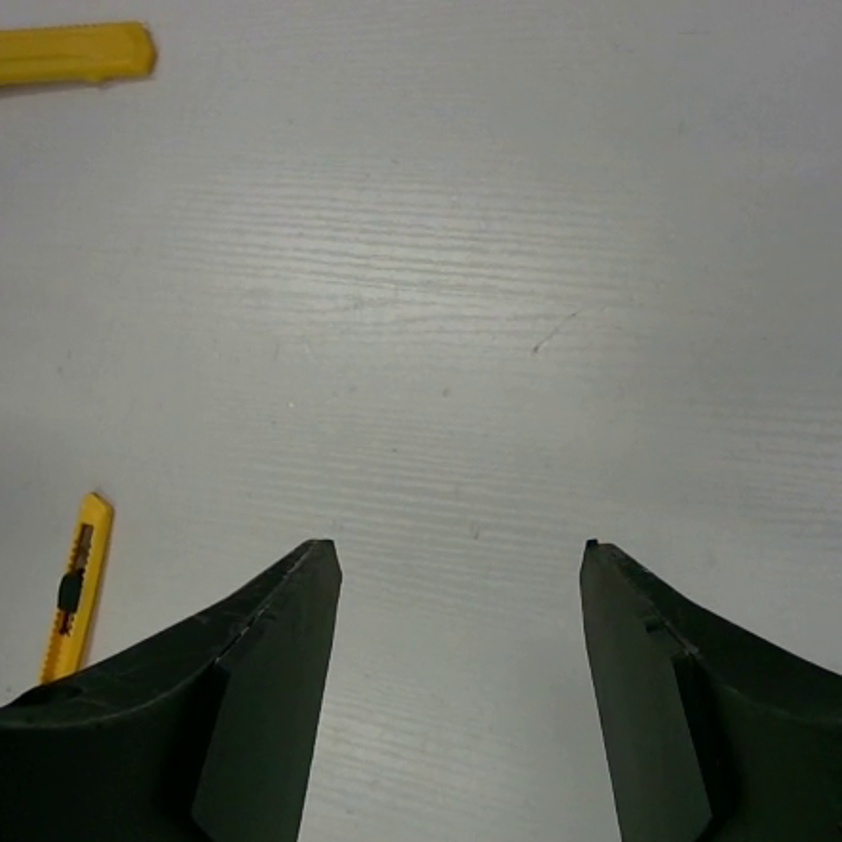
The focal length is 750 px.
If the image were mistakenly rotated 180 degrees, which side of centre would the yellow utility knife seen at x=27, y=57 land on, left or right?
right
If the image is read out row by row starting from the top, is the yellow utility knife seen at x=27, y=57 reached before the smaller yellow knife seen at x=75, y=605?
yes
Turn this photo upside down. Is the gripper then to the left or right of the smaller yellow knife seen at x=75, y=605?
left
